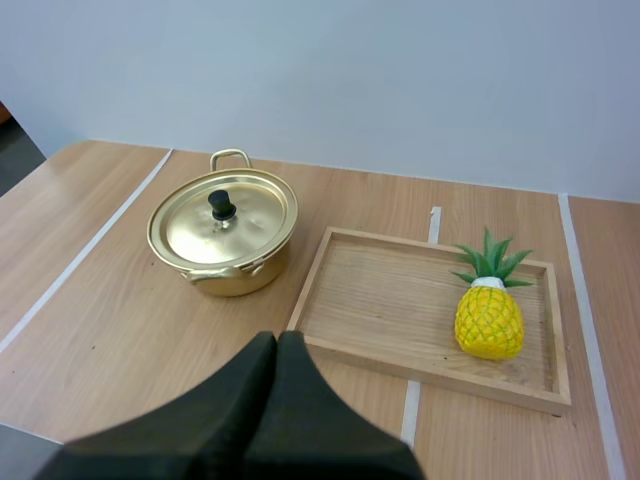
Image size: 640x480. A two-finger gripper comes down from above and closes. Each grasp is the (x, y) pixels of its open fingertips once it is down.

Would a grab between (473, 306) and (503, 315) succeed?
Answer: No

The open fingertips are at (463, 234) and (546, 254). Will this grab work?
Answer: No

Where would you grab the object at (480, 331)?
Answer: [[435, 307], [528, 307]]

